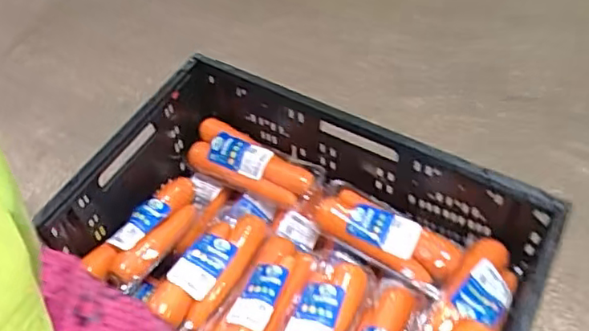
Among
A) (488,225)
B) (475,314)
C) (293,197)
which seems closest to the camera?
(475,314)

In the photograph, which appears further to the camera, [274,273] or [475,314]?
[274,273]

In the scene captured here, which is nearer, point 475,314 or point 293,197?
point 475,314

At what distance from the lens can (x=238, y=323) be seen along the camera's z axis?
2.679 ft

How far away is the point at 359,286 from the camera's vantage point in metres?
0.820

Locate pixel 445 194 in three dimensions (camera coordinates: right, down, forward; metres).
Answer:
(0.214, 0.042, 0.851)

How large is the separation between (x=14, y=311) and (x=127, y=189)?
0.781 meters

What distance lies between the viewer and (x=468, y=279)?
2.576ft

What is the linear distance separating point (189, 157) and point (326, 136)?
244 mm

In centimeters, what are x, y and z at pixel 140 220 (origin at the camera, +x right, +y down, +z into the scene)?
(-23.0, 8.2, 89.8)

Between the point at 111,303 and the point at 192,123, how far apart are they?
21.63 inches

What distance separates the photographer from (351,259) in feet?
2.901

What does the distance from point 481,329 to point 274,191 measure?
371mm

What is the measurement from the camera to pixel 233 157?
969 millimetres

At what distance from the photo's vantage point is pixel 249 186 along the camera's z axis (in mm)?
968

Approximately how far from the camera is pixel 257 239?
902 millimetres

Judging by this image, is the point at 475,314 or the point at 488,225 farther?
the point at 488,225

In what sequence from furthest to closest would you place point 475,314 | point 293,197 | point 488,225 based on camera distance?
1. point 293,197
2. point 488,225
3. point 475,314

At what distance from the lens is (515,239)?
83.0cm

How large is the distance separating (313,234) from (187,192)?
214mm

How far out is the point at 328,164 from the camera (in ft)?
3.126

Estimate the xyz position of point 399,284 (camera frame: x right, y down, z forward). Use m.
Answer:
(0.149, 0.169, 0.856)

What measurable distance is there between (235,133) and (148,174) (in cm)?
16.1
